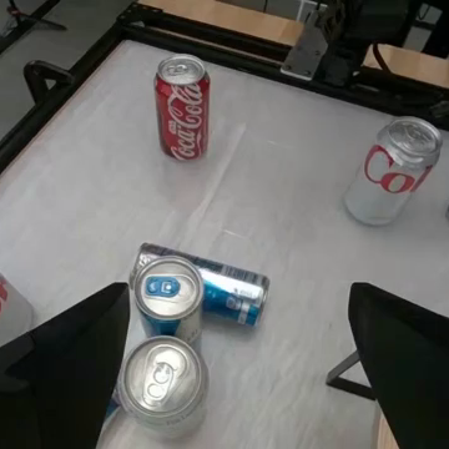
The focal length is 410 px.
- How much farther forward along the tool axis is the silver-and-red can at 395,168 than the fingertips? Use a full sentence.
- The forward offset of the silver-and-red can at 395,168 from the gripper's fingertips along the approach axis is 30 cm.
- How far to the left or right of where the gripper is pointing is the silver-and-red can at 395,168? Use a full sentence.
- The left/right displacement of the silver-and-red can at 395,168 relative to the tool tip is 19 cm right.
